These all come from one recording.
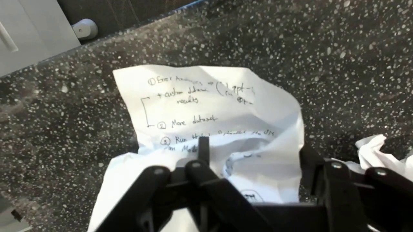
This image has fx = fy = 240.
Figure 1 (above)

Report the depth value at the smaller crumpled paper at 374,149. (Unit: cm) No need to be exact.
17 centimeters

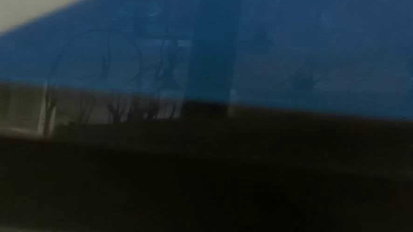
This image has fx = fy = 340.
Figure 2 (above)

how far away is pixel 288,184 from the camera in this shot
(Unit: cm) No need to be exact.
5 centimeters

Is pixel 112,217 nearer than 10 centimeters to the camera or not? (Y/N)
Y

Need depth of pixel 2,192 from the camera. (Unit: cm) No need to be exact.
5 centimeters

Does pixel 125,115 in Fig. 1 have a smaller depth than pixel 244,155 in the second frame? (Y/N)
N

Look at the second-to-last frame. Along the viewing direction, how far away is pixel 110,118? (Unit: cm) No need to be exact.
19 centimeters

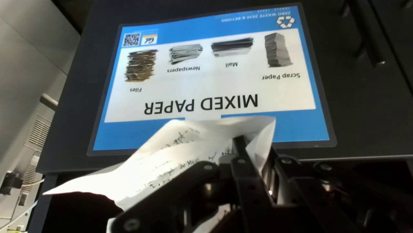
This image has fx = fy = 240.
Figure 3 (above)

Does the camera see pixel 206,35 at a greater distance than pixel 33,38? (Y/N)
N

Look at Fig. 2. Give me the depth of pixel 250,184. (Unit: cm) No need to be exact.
5 centimeters

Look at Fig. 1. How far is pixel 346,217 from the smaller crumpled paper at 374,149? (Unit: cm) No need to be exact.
11 centimeters

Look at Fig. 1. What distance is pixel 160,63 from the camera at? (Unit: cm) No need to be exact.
17 centimeters

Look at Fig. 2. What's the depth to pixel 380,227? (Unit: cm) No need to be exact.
5 centimeters

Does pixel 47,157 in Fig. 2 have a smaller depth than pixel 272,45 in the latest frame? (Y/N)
Y

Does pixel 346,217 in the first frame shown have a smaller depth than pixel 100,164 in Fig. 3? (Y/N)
Y

